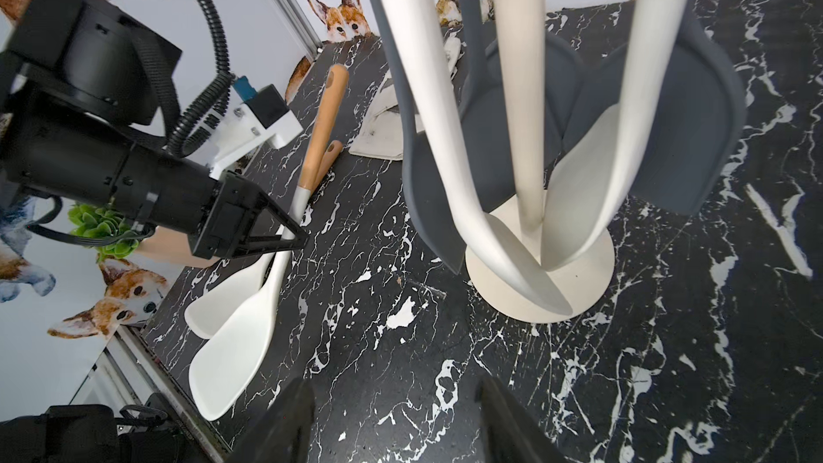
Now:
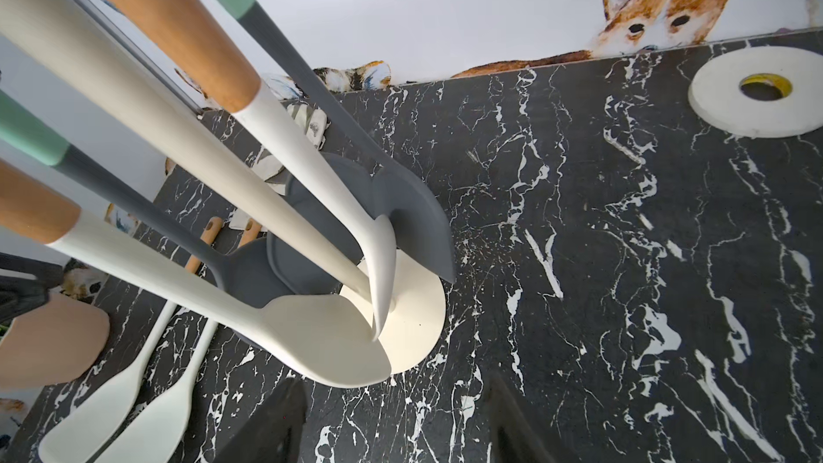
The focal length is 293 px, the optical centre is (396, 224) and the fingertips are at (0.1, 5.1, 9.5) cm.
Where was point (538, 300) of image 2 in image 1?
[766, 274]
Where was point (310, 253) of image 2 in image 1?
[522, 146]
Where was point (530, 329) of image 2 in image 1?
[748, 307]
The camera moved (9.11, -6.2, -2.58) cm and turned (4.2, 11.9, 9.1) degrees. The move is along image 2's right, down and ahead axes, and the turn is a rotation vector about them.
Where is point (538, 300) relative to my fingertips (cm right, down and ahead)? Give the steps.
Same point in image 1: (766, 274)
Lens distortion: small
With the camera's turn undone = (766, 274) rotated by (-4.2, -11.9, -9.1) degrees = (645, 240)
Disparity in x = 645 - 538 = 107 px
Pixels from centre = 645 - 396 = 249 px
Depth = (focal length * move right - pixels from centre * move ahead) / disparity = (293 * 9.11 - 249 * (-2.58)) / 107 = (2669.23 - (-642.42)) / 107 = 3311.65 / 107 = 30.9 cm
Right of the camera ≈ 15.1 cm
Down from the camera ≈ 7.5 cm
Offset = (right, down, depth) - fingertips = (15.1, 7.5, 30.9) - (0.1, 5.1, 9.5) = (15.0, 2.4, 21.4) cm
Would the fingertips close on that exact spot? no
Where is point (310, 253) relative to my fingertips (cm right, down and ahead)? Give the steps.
Same point in image 1: (522, 146)
Lens distortion: small
With the camera's turn undone = (522, 146) rotated by (-4.2, -11.9, -9.1) degrees = (443, 160)
Disparity in x = 443 - 310 = 133 px
Pixels from centre = 443 - 396 = 47 px
Depth = (focal length * move right - pixels from centre * move ahead) / disparity = (293 * 9.11 - 47 * (-2.58)) / 133 = (2669.23 - (-121.26)) / 133 = 2790.49 / 133 = 21.0 cm
Right of the camera ≈ -6.1 cm
Down from the camera ≈ 1.9 cm
Offset = (right, down, depth) - fingertips = (-6.1, 1.9, 21.0) - (0.1, 5.1, 9.5) = (-6.2, -3.2, 11.5) cm
Would the fingertips close on that exact spot? no
